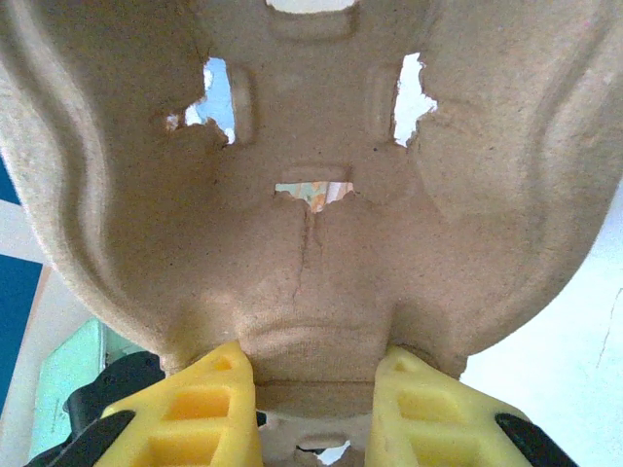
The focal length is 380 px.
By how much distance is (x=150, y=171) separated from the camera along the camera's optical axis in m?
0.076

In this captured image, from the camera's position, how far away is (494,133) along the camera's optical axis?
0.070 meters

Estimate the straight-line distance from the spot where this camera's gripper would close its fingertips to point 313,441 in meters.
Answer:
0.019

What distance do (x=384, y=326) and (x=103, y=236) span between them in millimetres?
59

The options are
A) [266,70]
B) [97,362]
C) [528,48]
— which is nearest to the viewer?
[528,48]

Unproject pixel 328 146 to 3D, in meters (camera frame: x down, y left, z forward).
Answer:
(-0.021, -0.004, 0.091)

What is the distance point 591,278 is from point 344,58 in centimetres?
32.7

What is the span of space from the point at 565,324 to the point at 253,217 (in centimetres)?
32.0

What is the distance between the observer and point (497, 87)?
6.8 centimetres

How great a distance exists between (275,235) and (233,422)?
0.043 m

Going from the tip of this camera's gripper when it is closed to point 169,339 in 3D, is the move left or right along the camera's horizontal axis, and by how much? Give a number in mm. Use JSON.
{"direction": "left", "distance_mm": 32}

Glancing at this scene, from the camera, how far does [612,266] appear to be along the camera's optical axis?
0.302 metres

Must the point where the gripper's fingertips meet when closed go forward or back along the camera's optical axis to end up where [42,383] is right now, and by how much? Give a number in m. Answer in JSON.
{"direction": "forward", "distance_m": 0.588}

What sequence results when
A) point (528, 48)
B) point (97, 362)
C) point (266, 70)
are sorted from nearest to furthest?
point (528, 48)
point (266, 70)
point (97, 362)

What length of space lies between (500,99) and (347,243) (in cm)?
4.3

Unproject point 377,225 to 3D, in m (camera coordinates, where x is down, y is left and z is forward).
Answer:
(-0.002, -0.016, 0.092)

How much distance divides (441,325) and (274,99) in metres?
0.062

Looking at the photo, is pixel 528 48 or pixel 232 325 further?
pixel 232 325

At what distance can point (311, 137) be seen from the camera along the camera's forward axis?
9.0 centimetres

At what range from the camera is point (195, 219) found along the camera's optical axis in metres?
0.089

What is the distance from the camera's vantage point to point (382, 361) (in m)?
0.083

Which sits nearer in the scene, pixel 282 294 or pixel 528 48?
pixel 528 48

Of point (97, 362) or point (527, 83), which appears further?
point (97, 362)

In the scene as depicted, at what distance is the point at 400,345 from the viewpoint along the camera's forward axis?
91 millimetres

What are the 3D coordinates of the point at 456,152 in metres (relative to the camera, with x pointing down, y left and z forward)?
(-0.017, -0.030, 0.078)

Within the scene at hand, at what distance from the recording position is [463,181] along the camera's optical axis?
0.079m

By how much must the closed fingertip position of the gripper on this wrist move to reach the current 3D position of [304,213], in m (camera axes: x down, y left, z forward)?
(-0.039, 0.003, 0.000)
